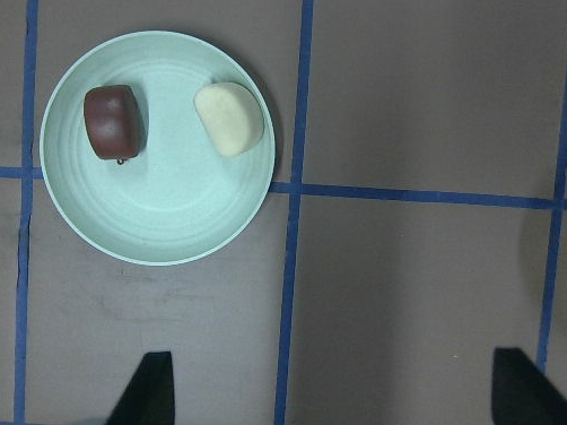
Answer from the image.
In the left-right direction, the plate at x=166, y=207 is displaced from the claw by 12.4 cm to the left.
